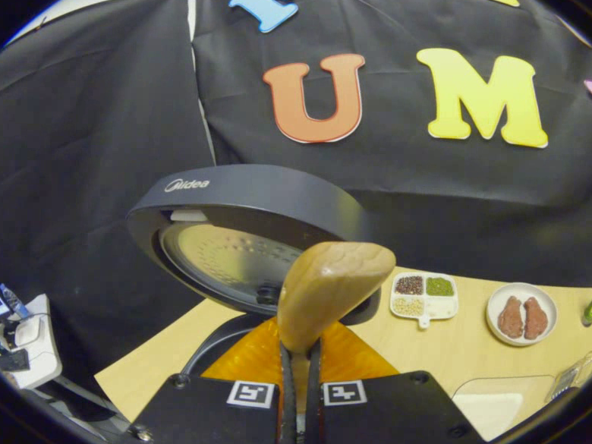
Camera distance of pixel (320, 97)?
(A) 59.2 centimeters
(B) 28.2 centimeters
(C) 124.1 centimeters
A

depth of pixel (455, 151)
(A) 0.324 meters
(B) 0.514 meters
B

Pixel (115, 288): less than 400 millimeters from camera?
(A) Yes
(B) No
B

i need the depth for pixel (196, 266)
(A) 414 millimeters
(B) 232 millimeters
B

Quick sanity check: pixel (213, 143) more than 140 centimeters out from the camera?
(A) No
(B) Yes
A

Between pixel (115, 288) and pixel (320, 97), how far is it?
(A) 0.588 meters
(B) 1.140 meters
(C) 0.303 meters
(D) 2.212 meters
B

